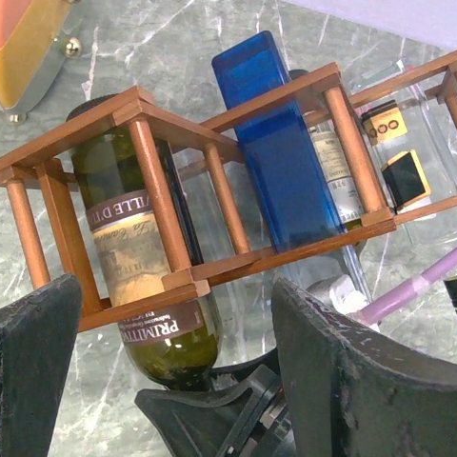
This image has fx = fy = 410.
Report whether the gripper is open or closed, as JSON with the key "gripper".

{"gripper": "open"}

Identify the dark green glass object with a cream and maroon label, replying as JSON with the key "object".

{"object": "wine bottle"}

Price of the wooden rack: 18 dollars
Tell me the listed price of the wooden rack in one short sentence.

The wooden rack costs 18 dollars.

Could you tell me how far to the left or right the blue bottle at (275, 152) is from the fingers, in centimeters? Round it. Say it as you would aloud.

right eight centimetres

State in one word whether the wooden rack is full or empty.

Full

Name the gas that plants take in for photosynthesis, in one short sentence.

Plants take in carbon dioxide for photosynthesis.

